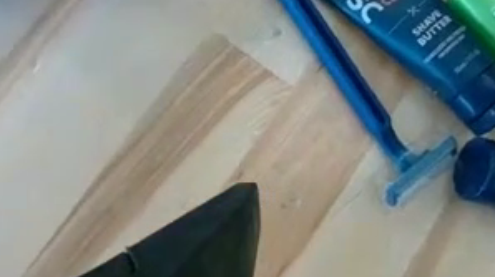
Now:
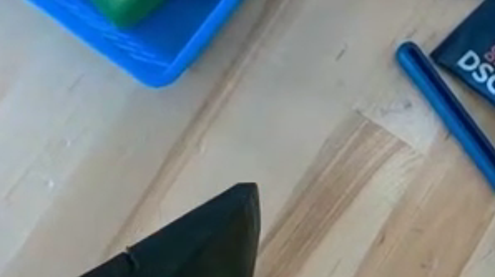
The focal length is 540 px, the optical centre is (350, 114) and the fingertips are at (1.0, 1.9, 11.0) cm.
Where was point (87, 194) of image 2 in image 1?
out of view
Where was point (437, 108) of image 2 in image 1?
[309, 38]
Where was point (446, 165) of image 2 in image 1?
[316, 98]
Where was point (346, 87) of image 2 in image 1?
[208, 8]
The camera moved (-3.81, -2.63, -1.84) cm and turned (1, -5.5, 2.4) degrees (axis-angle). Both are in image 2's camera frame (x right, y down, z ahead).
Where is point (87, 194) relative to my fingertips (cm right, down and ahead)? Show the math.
Same point in image 1: out of view, so can't triangulate
Depth by eye ≈ 23.8 cm
Right of the camera = (x - centre x) · depth / focal length = (87 - 350) · 23.8 / 540 = -11.6 cm
Down from the camera = (y - centre y) · depth / focal length = (194 - 114) · 23.8 / 540 = 3.5 cm
From the fingertips = (right, down, depth) - fingertips = (-11.6, 3.5, 23.8) - (1.0, 1.9, 11.0) = (-12.6, 1.6, 12.8) cm
Between the fingers? no
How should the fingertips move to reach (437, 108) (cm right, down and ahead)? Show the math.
Same point in image 1: (309, 38)
Lens distortion: small
Without the rotation = (309, 38) rotated by (-1, 5.5, -2.4) degrees = (358, 48)
Shift in x = 358 - 437 = -79 px
Pixels from centre = 358 - 350 = 8 px
Depth = (focal length · move right - pixels from centre · move ahead) / shift = (540 · (-3.81) - 8 · (-1.84)) / (-79) = (-2057.4 - (-14.72)) / (-79) = -2042.68 / (-79) = 25.9 cm
Right of the camera = (x - centre x) · depth / focal length = (437 - 350) · 25.9 / 540 = 4.2 cm
Down from the camera = (y - centre y) · depth / focal length = (108 - 114) · 25.9 / 540 = -0.3 cm
From the fingertips = (right, down, depth) - fingertips = (4.2, -0.3, 25.9) - (1.0, 1.9, 11.0) = (3.2, -2.2, 14.9) cm
Between the fingers? no
